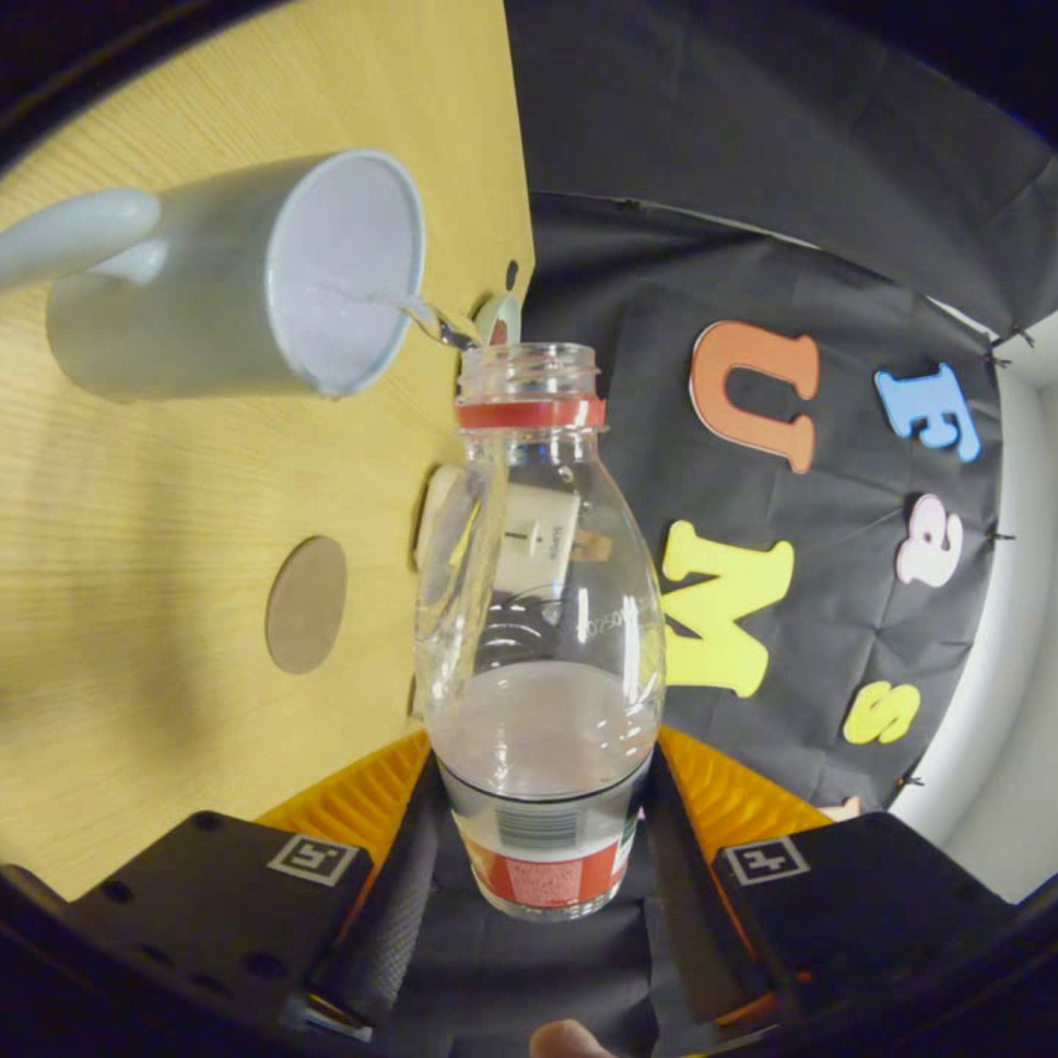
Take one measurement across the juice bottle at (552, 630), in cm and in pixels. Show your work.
Physical size ≈ 5.4 cm
Opposite edges: (416, 628), (663, 633)
Size in pixels = √((663 - 416)² + (633 - 628)²) = 247 px
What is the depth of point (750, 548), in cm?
85.1
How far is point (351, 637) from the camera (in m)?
0.36
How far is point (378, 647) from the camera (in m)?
0.41
